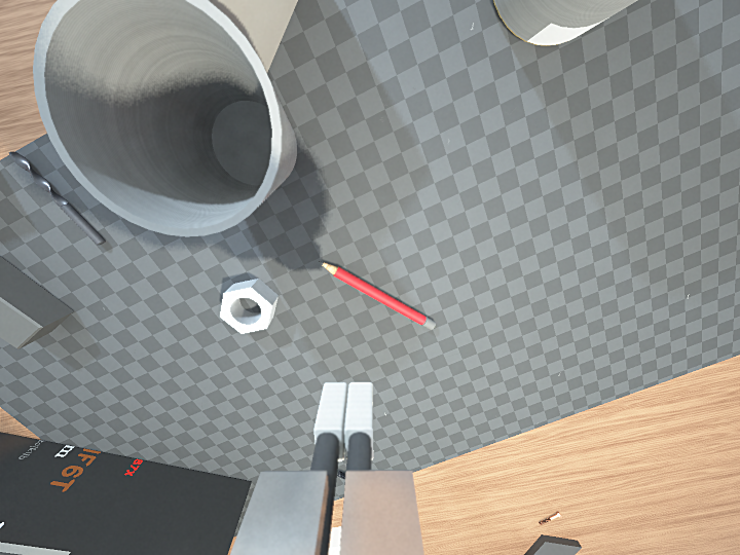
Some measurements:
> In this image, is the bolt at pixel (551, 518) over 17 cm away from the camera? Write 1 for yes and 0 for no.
1
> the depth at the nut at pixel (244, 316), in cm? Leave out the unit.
20.3
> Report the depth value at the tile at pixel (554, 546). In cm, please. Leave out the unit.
33.1
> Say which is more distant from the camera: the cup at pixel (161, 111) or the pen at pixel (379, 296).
pen
